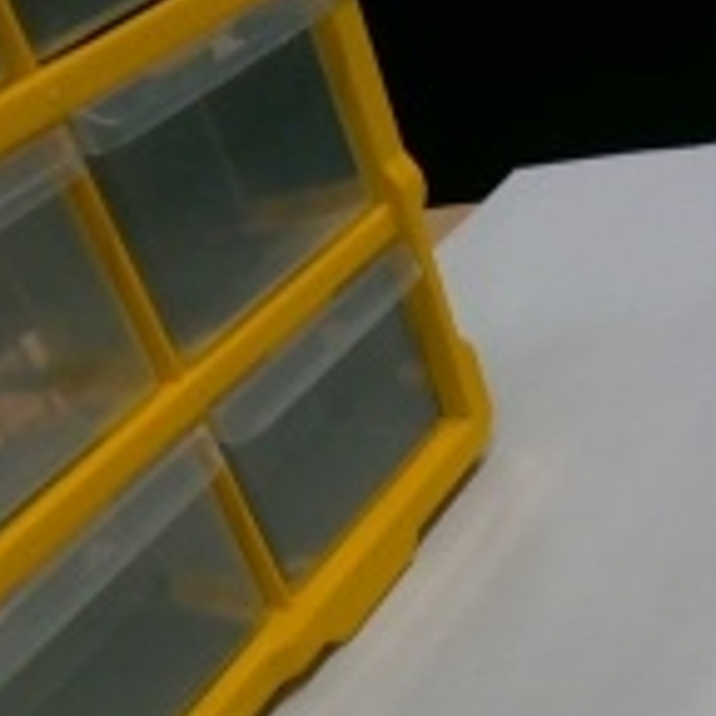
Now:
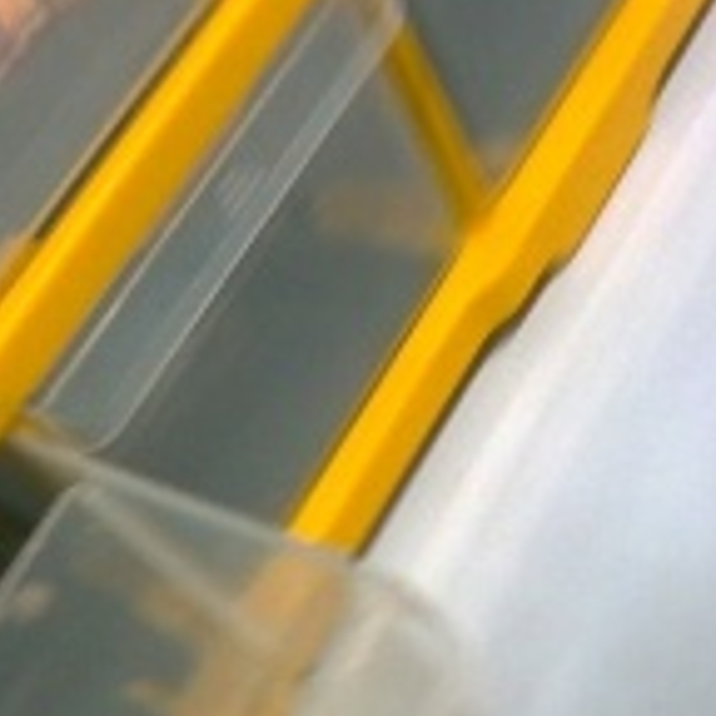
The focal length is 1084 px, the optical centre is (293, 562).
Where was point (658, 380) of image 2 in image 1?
out of view
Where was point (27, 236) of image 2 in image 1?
out of view
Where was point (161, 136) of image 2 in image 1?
[50, 515]
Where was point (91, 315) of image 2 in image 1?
out of view
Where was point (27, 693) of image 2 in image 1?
out of view
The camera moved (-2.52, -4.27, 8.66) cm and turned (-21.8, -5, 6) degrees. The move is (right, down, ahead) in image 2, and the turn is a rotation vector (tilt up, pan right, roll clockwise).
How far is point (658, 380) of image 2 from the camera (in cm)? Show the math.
In image 1: out of view, so can't triangulate
Depth by eye ≈ 25.9 cm
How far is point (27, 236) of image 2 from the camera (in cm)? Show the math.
In image 1: out of view, so can't triangulate
Depth by eye ≈ 18.7 cm
